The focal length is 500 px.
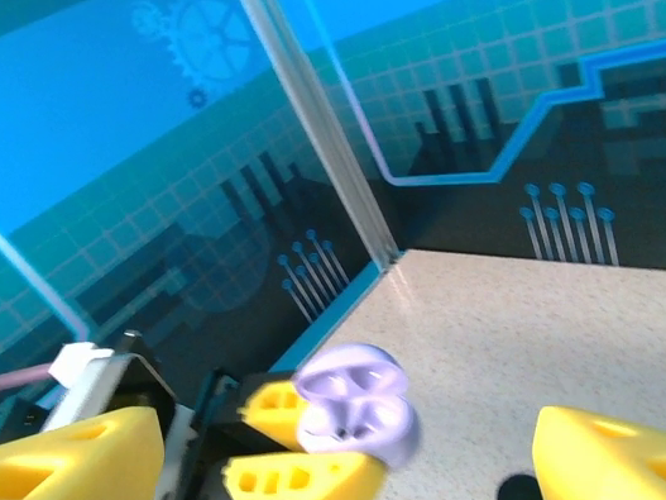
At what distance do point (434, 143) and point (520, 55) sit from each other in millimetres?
200

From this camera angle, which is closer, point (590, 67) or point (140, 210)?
point (590, 67)

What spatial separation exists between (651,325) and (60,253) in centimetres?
73.5

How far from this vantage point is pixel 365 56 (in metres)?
0.747

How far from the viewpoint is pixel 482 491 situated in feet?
1.650

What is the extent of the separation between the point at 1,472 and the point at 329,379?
0.464ft

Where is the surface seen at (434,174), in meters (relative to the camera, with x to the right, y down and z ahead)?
(0.164, -0.123, 0.803)

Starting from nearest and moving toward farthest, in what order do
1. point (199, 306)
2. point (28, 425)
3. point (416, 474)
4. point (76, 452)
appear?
1. point (76, 452)
2. point (28, 425)
3. point (416, 474)
4. point (199, 306)

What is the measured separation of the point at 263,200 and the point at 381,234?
26.1 centimetres

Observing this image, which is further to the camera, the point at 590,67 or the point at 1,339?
the point at 1,339

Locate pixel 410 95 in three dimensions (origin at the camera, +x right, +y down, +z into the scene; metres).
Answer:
(0.115, -0.230, 0.736)

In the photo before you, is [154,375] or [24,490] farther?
[154,375]

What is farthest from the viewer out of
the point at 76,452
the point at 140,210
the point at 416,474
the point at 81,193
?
the point at 140,210

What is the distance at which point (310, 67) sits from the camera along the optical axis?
2.730 ft

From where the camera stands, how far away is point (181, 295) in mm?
749

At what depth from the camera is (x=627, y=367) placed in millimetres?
542

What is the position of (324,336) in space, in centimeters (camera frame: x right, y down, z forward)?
(-1.5, 15.0, 87.0)

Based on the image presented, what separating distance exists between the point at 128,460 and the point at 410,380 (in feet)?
2.057

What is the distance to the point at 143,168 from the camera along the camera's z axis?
2.295ft

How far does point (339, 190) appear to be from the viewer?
0.926 meters

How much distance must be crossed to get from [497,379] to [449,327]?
0.130 meters

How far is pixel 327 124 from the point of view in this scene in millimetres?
873

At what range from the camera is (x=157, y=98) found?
0.706m
